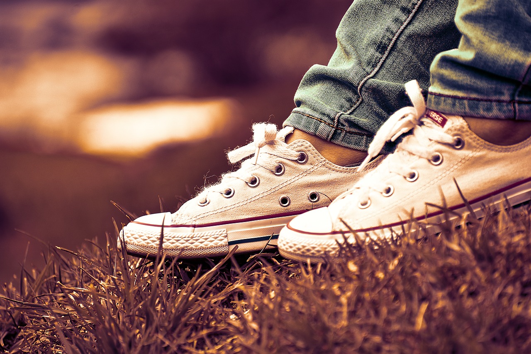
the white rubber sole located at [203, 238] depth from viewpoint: 17.8 inches
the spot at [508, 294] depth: 12.7 inches
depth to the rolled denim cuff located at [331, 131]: 18.4 inches
